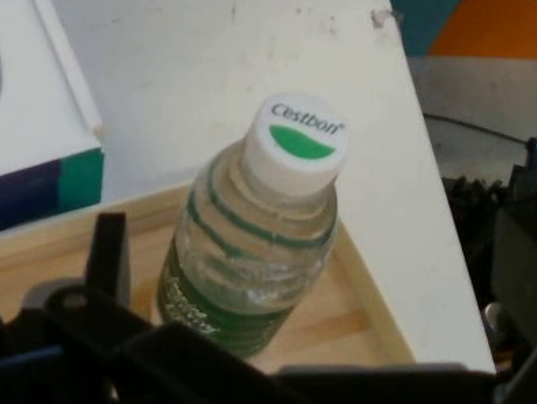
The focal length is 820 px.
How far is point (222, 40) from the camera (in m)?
0.52
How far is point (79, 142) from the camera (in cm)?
38.5
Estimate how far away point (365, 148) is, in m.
0.48
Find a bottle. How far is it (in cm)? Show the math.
Pixel: (254, 235)
Opposite edges: (192, 185), (328, 251)
Size in the image = sqrt((328 - 192)^2 + (251 - 185)^2) = 151 px
Actual size: about 5.7 cm
Depth = focal length * actual size / size in the image = 820 * 5.7 / 151 = 31.0 cm
